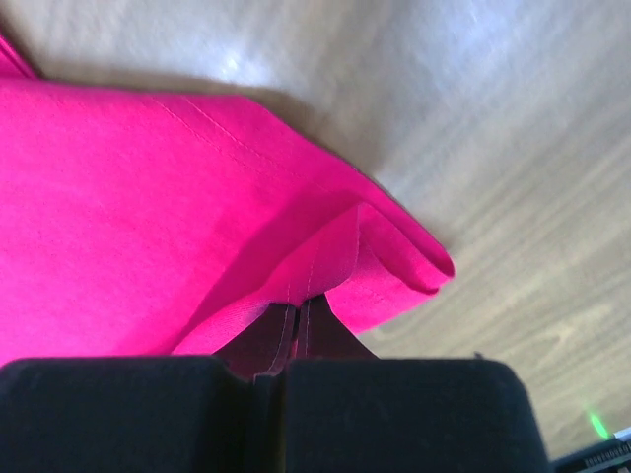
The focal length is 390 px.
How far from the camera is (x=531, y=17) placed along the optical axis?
0.373 feet

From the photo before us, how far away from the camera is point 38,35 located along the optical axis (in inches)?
4.83

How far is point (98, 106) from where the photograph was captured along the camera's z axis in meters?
0.129

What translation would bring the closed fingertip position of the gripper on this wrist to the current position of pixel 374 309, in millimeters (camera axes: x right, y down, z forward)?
(31, 12, 23)

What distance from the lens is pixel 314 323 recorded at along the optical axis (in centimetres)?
10.0

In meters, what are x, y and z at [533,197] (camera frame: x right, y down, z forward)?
(0.084, -0.016, 0.150)

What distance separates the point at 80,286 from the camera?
18.0 cm

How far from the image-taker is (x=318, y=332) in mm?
94

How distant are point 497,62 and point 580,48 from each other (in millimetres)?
25

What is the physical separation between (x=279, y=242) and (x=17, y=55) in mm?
108

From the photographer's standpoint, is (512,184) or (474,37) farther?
(512,184)

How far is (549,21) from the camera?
0.114m

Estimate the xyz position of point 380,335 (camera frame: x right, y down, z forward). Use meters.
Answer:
(0.032, 0.051, 0.202)

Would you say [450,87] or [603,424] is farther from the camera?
[603,424]

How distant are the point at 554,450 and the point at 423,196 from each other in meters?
0.240

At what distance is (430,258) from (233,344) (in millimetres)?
100

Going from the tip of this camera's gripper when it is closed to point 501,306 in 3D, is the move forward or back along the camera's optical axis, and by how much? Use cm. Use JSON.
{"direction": "forward", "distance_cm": 3.7}

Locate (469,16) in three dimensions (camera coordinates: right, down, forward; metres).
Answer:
(0.045, -0.066, 0.114)

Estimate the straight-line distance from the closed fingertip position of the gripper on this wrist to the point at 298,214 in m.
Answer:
0.029

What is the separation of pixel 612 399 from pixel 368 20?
10.05 inches

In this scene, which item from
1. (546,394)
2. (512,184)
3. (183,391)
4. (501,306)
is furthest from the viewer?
(546,394)

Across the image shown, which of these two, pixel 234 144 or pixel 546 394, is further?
pixel 546 394

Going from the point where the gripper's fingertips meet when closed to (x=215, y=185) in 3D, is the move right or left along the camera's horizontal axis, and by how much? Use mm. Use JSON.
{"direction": "left", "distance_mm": 33}

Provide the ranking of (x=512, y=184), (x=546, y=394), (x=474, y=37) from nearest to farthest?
(x=474, y=37) → (x=512, y=184) → (x=546, y=394)

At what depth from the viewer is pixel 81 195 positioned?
151 millimetres

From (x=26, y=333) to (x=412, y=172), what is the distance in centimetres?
21.0

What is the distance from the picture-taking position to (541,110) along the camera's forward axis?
13.0 centimetres
